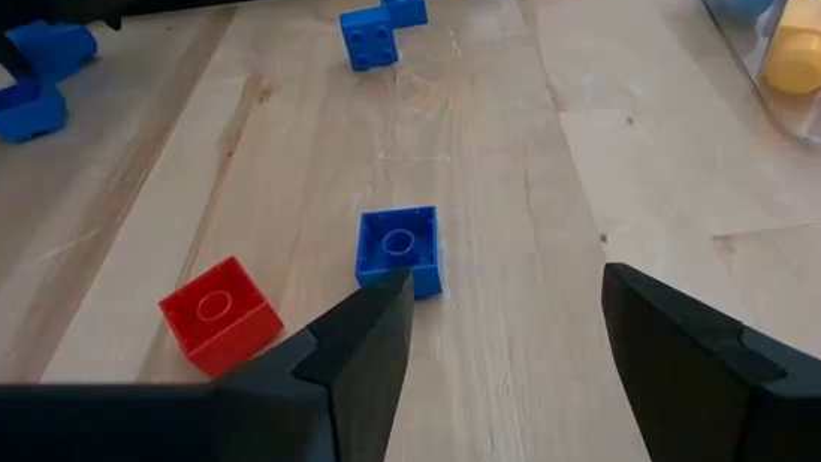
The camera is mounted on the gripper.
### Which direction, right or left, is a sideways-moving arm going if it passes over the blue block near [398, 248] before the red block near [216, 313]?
Left.

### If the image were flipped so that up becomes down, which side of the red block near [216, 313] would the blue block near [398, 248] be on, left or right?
Right.

